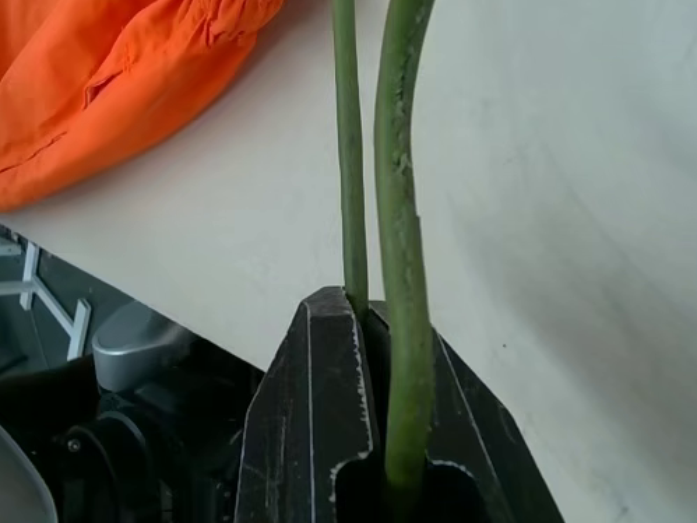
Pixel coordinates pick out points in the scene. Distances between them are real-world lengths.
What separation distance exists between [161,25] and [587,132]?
131mm

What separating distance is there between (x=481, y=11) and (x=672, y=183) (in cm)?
6.1

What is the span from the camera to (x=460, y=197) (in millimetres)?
146

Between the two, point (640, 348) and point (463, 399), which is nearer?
point (463, 399)

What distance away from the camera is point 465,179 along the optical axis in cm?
14.5

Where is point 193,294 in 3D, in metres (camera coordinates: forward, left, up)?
(0.211, 0.060, -0.013)

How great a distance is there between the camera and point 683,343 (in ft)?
0.39

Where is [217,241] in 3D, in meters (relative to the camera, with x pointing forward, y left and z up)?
(0.200, 0.048, 0.007)

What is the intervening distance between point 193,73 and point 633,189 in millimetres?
129

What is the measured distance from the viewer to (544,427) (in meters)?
0.14

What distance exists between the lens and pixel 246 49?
16.9cm

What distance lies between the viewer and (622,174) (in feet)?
0.41

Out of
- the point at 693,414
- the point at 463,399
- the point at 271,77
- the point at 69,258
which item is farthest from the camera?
the point at 69,258

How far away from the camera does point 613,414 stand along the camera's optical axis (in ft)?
0.42

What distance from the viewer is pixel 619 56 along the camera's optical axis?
0.12 meters

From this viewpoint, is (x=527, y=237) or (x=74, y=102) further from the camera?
(x=74, y=102)

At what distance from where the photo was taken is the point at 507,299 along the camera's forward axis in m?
0.14

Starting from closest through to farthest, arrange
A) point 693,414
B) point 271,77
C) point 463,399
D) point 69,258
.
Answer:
point 463,399 < point 693,414 < point 271,77 < point 69,258

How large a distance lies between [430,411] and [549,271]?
0.08 meters

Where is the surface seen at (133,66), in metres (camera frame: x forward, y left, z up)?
(0.185, 0.073, 0.066)

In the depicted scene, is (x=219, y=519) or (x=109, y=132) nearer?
(x=109, y=132)

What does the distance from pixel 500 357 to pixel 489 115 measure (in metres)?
0.06

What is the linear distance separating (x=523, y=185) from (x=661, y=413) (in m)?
0.06
